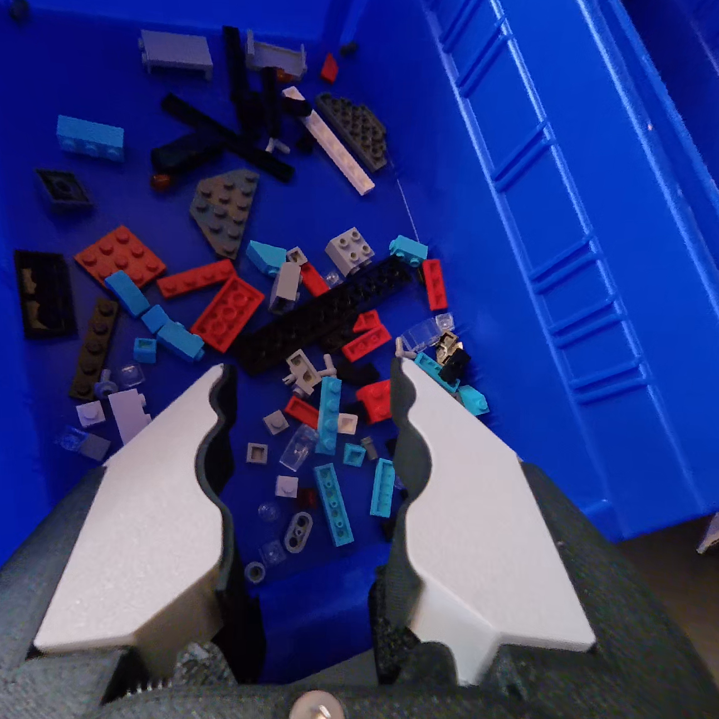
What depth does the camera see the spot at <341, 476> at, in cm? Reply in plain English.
The spot at <341, 476> is at a depth of 18 cm.
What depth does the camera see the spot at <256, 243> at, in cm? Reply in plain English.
The spot at <256, 243> is at a depth of 19 cm.
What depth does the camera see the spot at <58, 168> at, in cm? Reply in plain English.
The spot at <58, 168> is at a depth of 18 cm.
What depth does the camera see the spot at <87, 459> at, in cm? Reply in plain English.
The spot at <87, 459> is at a depth of 14 cm.
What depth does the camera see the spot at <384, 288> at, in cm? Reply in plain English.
The spot at <384, 288> is at a depth of 22 cm.
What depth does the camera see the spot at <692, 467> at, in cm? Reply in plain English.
The spot at <692, 467> is at a depth of 15 cm.
